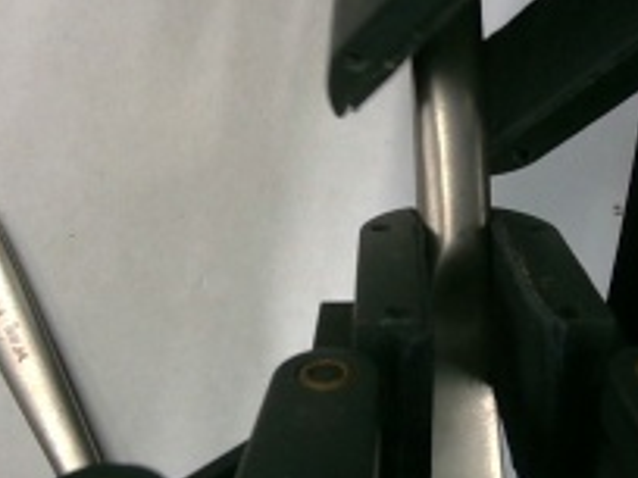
Of the spot at [526, 407] and the spot at [245, 385], the shallower in depth is the spot at [526, 407].
From the look of it, the steel cutlery handle at pixel [451, 139] is 89mm from the camera.
When the spot at [339, 60] and the spot at [311, 232] are compared by distance to the camera, the closer is the spot at [339, 60].
Between the spot at [301, 32] and the spot at [573, 4], the lens is nearest to the spot at [573, 4].
The picture puts the spot at [433, 245] at a depth of 89mm.
